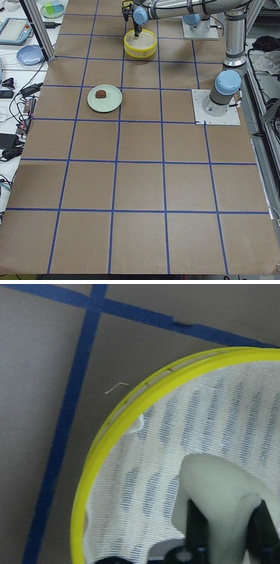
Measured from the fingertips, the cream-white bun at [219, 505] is 2.1 cm away.
